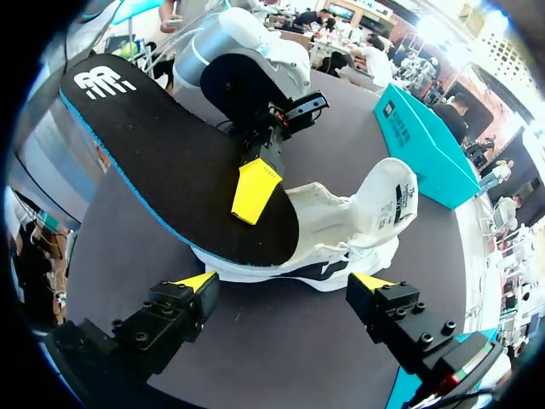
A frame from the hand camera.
1. camera-to-spot at (295, 165) minus camera-to-spot at (255, 299)?
Roughly 11.2 cm
2. Which of these two is further from the camera: the spot at (259, 342), the spot at (396, 198)?
The spot at (259, 342)
3. Camera-wise, the spot at (290, 220) or the spot at (270, 336), which is closer?
The spot at (290, 220)
4. Are the camera and the spot at (197, 153) less than 6 cm apart? True or false?
False
5. Can you estimate how far the spot at (270, 336) is from the spot at (295, 165)?
Roughly 28.1 cm
6. Measure the spot at (255, 299) to the spot at (259, 342), straight line.
Roughly 6.2 cm
